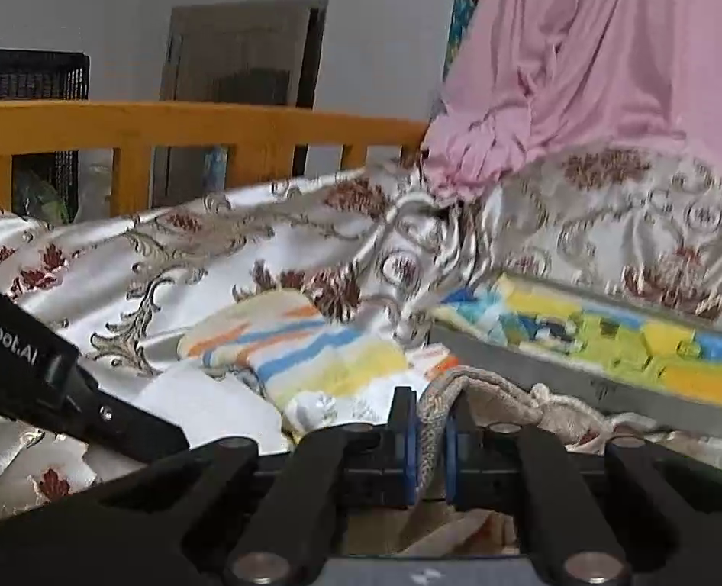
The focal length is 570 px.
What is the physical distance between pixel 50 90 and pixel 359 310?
6.796ft

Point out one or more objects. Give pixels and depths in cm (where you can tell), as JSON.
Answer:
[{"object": "beige plush fabric", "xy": [483, 393]}, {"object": "orange wooden bed rail", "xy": [155, 133], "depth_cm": 65.8}]

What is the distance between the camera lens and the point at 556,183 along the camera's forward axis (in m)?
0.85

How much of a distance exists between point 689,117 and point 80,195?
2186mm

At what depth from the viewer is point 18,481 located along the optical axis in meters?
0.28

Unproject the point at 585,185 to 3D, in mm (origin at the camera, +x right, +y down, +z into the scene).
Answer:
(348, -169, 827)

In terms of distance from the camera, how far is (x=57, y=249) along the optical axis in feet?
1.55

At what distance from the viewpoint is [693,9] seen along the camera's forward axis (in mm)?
972

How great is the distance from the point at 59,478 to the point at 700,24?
132.7 cm

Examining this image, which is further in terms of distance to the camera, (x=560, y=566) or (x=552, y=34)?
(x=552, y=34)

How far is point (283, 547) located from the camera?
0.06m

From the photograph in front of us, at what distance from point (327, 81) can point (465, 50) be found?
55.4cm

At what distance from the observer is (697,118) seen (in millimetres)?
986

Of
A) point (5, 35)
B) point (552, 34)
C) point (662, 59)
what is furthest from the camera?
point (5, 35)

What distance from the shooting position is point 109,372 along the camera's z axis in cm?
35.2

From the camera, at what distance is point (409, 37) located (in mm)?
1512

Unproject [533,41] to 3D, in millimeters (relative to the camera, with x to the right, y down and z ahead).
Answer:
(408, -610, 1232)

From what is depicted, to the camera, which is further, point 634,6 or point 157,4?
point 157,4
